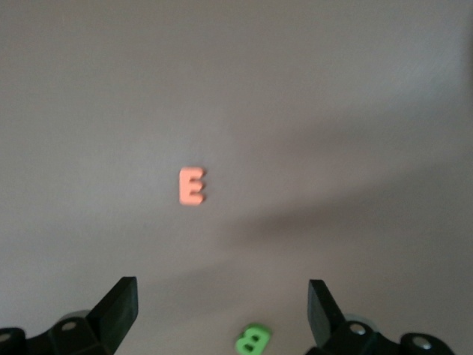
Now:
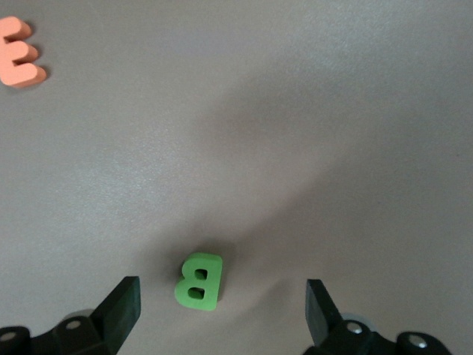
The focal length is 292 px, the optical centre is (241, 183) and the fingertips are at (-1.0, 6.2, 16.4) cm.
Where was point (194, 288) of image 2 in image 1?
[247, 345]
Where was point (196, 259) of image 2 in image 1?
[252, 329]
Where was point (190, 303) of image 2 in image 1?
[242, 353]
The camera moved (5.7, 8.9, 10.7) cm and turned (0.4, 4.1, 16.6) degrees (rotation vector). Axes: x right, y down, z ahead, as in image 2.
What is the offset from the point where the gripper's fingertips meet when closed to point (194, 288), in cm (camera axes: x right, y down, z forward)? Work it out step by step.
Same point in image 1: (247, 345)
Lens distortion: small
Without the rotation = (247, 345) rotated by (-0.4, -4.1, -16.6) degrees = (273, 341)
Disparity in x = 273 − 194 = 79 px
Pixels from centre = 273 − 241 = 32 px
Depth = (focal length × move right − pixels from centre × move ahead) ÷ disparity = (292 × 5.7 − 32 × 10.7) ÷ 79 = (1664.4 − 342.4) ÷ 79 = 1322 ÷ 79 = 16.7 cm
Right of the camera = (x − centre x) × depth ÷ focal length = (194 − 241) × 16.7 ÷ 292 = -2.7 cm
Down from the camera = (y − centre y) × depth ÷ focal length = (288 − 183) × 16.7 ÷ 292 = 6.0 cm
From the fingertips = (right, down, depth) − fingertips = (-2.7, 6.0, 16.7) − (-1.0, 6.2, 16.4) = (-1.7, -0.2, 0.3) cm
Between the fingers? yes
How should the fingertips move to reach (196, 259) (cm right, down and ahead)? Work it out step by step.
Same point in image 1: (252, 329)
Lens distortion: small
Without the rotation = (252, 329) rotated by (-0.4, -4.1, -16.6) degrees = (273, 325)
Disparity in x = 273 − 196 = 77 px
Pixels from centre = 273 − 241 = 32 px
Depth = (focal length × move right − pixels from centre × move ahead) ÷ disparity = (292 × 5.7 − 32 × 10.7) ÷ 77 = (1664.4 − 342.4) ÷ 77 = 1322 ÷ 77 = 17.2 cm
Right of the camera = (x − centre x) × depth ÷ focal length = (196 − 241) × 17.2 ÷ 292 = -2.7 cm
Down from the camera = (y − centre y) × depth ÷ focal length = (259 − 183) × 17.2 ÷ 292 = 4.5 cm
From the fingertips = (right, down, depth) − fingertips = (-2.7, 4.5, 17.2) − (-1.0, 6.2, 16.4) = (-1.7, -1.7, 0.8) cm
Between the fingers? maybe
